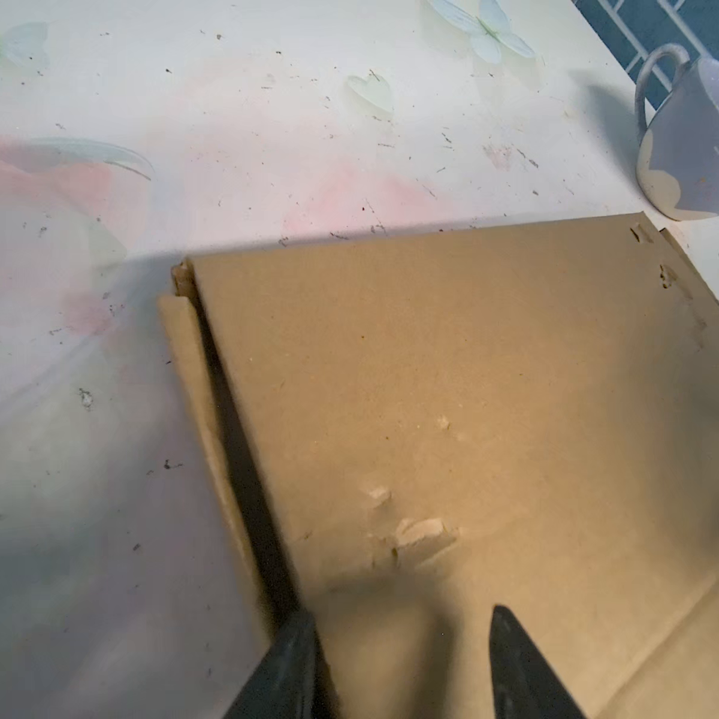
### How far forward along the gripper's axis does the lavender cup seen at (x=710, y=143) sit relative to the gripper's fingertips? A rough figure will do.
~30 cm

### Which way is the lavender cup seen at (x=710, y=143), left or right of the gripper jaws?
right

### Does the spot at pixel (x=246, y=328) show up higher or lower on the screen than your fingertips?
higher

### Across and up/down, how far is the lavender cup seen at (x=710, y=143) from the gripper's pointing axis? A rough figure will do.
25 cm to the right and 11 cm up

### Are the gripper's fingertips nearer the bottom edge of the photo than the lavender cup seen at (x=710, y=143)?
yes

